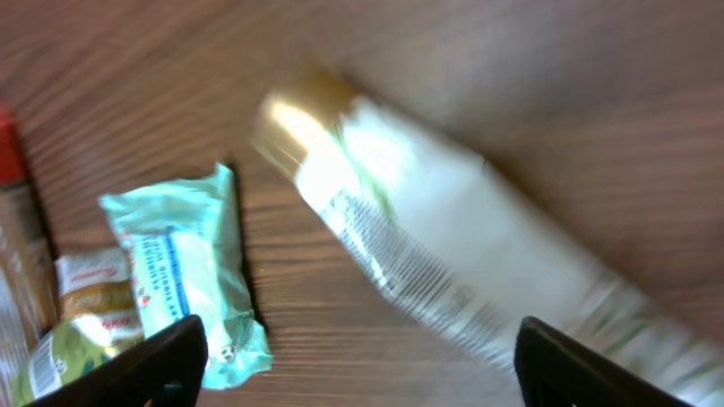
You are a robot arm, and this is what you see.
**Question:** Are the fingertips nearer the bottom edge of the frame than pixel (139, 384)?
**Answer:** No.

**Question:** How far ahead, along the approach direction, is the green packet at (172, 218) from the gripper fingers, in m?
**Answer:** I'd say 0.098m.

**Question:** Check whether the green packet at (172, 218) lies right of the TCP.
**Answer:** no

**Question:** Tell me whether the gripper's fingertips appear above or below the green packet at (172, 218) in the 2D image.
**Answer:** In the 2D image, the gripper's fingertips are below the green packet at (172, 218).

